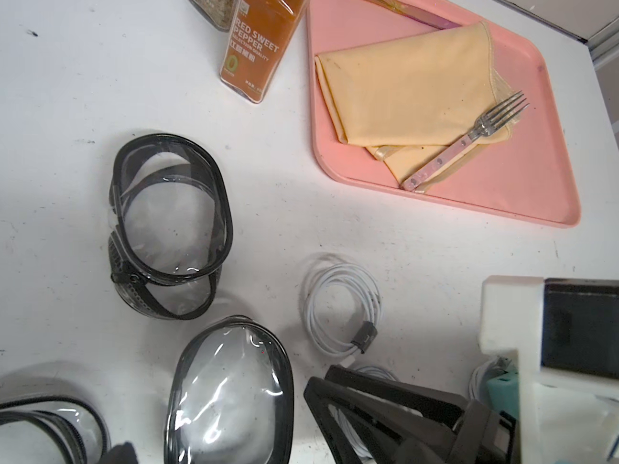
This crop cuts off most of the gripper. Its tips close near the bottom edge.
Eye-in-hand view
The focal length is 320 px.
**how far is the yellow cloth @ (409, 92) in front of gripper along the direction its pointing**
approx. 33.2 cm

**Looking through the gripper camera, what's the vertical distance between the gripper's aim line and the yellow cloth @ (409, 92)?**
up by 9.7 cm

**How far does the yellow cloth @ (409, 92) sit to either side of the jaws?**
right by 15.6 cm

